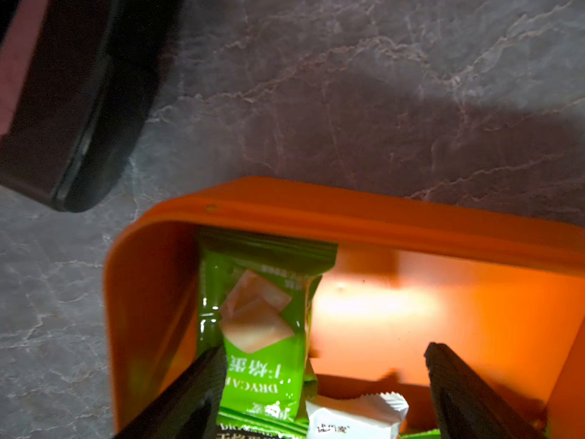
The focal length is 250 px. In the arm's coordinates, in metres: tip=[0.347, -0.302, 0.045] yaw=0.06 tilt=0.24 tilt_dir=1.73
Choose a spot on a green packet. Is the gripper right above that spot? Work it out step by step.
Green packet: at (260, 271)
Going straight down, the gripper lands at: (328, 310)
Error right in the picture ≈ -0.024 m
Error up in the picture ≈ 0.034 m
Picture right, in the arm's axes = (cos(yaw), sin(yaw)) = (cos(0.06), sin(0.06)) = (0.998, 0.060)
Picture up, in the arm's axes = (-sin(yaw), cos(yaw)) = (-0.060, 0.998)
Move = error right × picture right + error up × picture up = -0.024 × (0.998, 0.060) + 0.034 × (-0.060, 0.998) = (-0.026, 0.032) m
Goal = tip + move = (0.347, -0.302) + (-0.026, 0.032) = (0.321, -0.270) m
Length of the move = √((-0.026)² + 0.032²) = 0.041 m
Lined up (within 0.02 m)? 0.041 ≥ 0.02, so no
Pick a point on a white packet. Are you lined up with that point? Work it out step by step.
White packet: at (367, 416)
Going straight down, the gripper lands at: (328, 310)
Error right in the picture ≈ 0.019 m
Error up in the picture ≈ -0.047 m
Picture right, in the arm's axes = (cos(yaw), sin(yaw)) = (cos(0.06), sin(0.06)) = (0.998, 0.060)
Picture up, in the arm's axes = (-sin(yaw), cos(yaw)) = (-0.060, 0.998)
Move = error right × picture right + error up × picture up = 0.019 × (0.998, 0.060) + (-0.047) × (-0.060, 0.998) = (0.022, -0.046) m
Goal = tip + move = (0.347, -0.302) + (0.022, -0.046) = (0.369, -0.348) m
Length of the move = √(0.022² + (-0.046)²) = 0.051 m
Lined up (within 0.02 m)? 0.051 ≥ 0.02, so no
